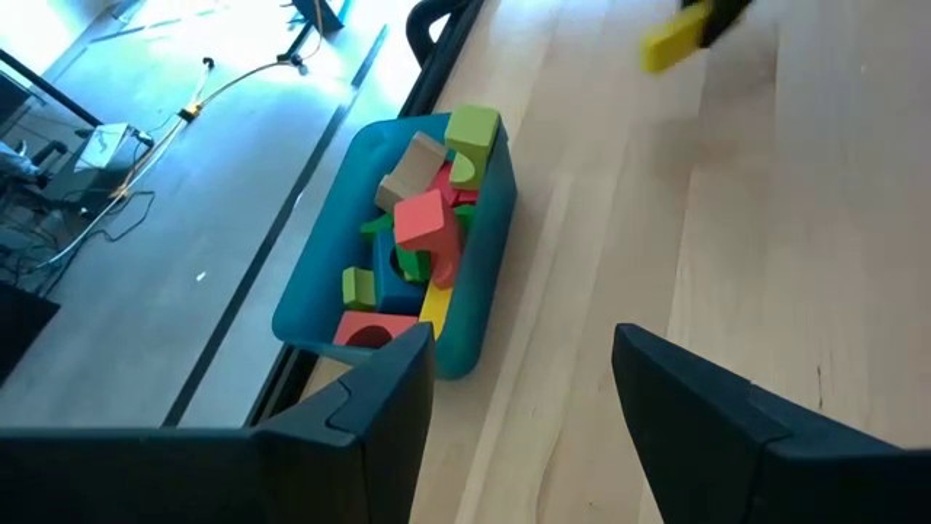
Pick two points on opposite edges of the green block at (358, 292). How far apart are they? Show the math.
Physical size ≈ 3.1 cm
Edges: (358, 268), (358, 310)
Size in pixels = 310 − 268 = 42 px
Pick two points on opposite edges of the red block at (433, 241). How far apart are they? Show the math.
Physical size ≈ 3.1 cm
Edges: (408, 250), (459, 232)
Size in pixels = √((459 − 408)² + (250 − 232)²) = 54 px
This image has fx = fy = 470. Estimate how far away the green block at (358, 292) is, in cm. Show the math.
Depth = focal length × physical size ÷ size in pixels = 470 × 3.1 ÷ 42 = 34.7 cm
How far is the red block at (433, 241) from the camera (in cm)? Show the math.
Depth = focal length × physical size ÷ size in pixels = 470 × 3.1 ÷ 54 = 27.0 cm
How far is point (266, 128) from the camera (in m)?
2.320
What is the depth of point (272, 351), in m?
1.570
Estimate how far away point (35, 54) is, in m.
3.427
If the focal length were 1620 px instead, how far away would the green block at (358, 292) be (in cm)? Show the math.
Depth = focal length × physical size ÷ size in pixels = 1620 × 3.1 ÷ 42 = 119.6 cm
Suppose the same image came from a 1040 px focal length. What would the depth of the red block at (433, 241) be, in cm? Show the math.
Depth = focal length × physical size ÷ size in pixels = 1040 × 3.1 ÷ 54 = 59.7 cm
